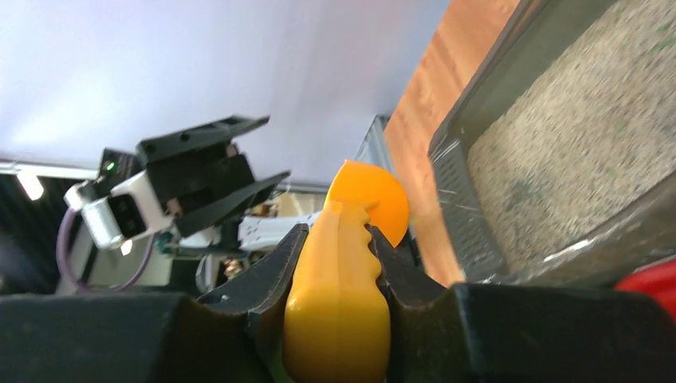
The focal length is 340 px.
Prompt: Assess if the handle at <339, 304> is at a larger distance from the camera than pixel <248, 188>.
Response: No.

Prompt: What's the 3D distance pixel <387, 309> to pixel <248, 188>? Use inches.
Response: Roughly 11 inches.

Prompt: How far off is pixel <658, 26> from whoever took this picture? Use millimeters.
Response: Roughly 296 millimeters.

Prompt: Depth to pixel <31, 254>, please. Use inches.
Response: Roughly 133 inches.

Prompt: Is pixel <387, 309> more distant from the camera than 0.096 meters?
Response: No.

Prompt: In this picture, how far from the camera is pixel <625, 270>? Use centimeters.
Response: Roughly 25 centimeters.

